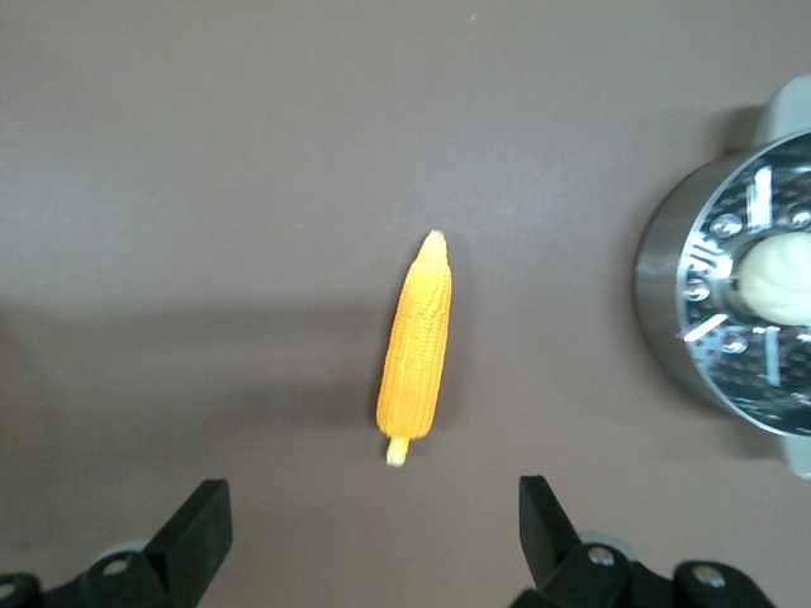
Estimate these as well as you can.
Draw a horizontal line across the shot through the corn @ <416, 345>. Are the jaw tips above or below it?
The jaw tips appear below the corn @ <416, 345> in the shot.
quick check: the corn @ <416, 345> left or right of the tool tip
Right, no doubt.
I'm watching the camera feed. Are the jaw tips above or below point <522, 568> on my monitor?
The jaw tips appear above point <522, 568> in the image.
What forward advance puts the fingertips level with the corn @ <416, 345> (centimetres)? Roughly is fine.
Approx. 24 centimetres.
